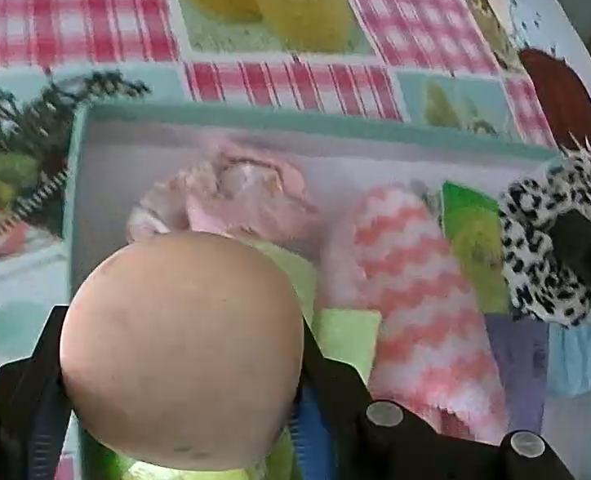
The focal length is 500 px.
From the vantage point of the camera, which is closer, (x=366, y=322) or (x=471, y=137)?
(x=366, y=322)

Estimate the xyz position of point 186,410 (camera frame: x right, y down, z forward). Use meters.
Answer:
(-0.018, 0.030, 0.083)

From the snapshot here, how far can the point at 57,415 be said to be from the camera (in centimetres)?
8.2

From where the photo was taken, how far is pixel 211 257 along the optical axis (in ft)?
0.28

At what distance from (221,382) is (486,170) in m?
0.24

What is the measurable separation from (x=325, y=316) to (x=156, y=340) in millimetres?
88

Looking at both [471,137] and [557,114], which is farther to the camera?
[557,114]

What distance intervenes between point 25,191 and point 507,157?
0.831 ft

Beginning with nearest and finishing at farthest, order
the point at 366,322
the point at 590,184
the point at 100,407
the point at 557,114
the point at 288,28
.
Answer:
the point at 100,407 < the point at 366,322 < the point at 590,184 < the point at 288,28 < the point at 557,114

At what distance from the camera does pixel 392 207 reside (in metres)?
0.20

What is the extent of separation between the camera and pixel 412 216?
0.661 feet

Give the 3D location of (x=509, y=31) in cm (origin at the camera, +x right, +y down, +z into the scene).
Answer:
(19.1, -16.6, 37.3)

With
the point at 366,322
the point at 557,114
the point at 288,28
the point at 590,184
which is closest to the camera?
the point at 366,322

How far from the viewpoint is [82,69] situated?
0.19 metres

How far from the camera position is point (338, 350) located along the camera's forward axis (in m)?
0.15

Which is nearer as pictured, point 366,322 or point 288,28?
point 366,322

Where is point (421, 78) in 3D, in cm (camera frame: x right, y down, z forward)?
(8.0, -9.4, 28.8)

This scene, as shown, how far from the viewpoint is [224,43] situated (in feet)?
0.74

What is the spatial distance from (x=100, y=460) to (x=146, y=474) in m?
0.02

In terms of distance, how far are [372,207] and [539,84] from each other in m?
0.26

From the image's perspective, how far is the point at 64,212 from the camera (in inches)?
6.65

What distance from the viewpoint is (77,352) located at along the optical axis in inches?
3.21

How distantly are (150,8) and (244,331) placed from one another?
18.8 centimetres
